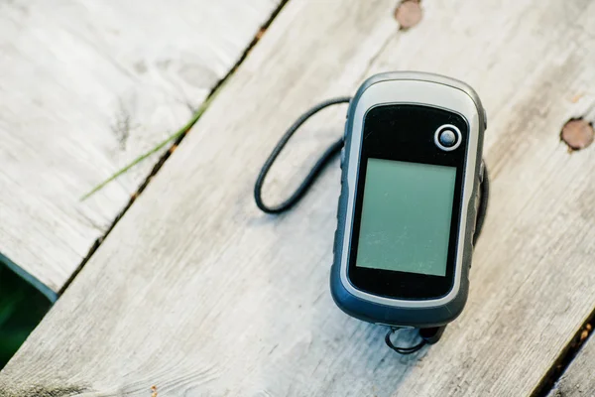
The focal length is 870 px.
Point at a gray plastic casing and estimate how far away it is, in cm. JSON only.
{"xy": [469, 202], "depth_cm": 34.3}
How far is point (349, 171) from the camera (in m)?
0.35
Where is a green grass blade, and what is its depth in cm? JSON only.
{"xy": [156, 147], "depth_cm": 39.1}
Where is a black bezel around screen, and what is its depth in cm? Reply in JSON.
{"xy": [414, 148], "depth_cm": 34.7}
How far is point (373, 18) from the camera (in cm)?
39.2
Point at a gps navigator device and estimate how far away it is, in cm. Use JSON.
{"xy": [408, 199], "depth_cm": 34.6}
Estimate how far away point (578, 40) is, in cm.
38.6
